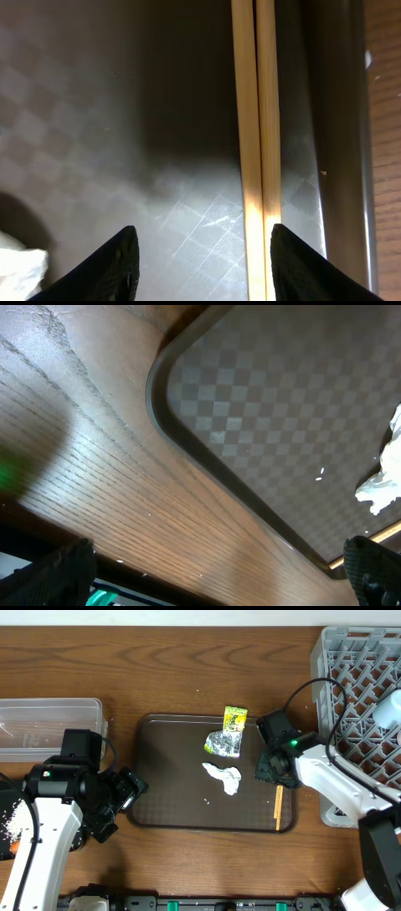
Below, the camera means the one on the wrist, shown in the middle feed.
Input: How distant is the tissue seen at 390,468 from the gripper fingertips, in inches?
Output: 10.1 inches
